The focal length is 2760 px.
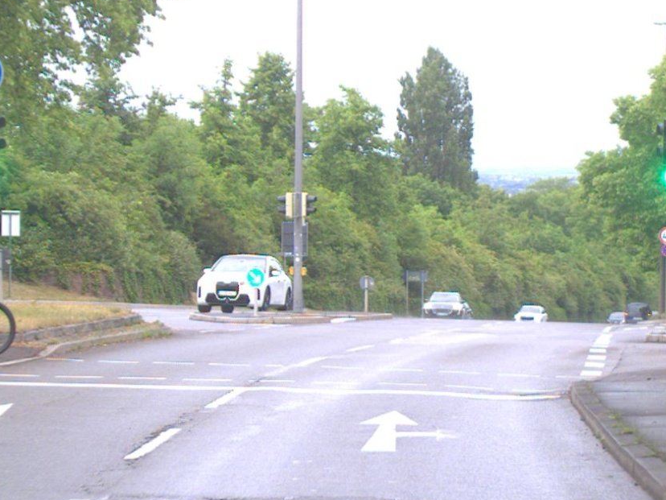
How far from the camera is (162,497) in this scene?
52.3 feet

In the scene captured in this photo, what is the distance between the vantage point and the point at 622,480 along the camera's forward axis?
17.3 metres

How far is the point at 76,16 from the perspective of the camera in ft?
136

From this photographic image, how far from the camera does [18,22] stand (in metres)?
36.7

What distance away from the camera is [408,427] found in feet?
72.6

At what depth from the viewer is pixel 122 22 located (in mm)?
42705

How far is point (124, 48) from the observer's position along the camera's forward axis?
139 ft

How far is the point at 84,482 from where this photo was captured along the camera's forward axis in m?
17.1

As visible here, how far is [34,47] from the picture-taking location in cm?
3655
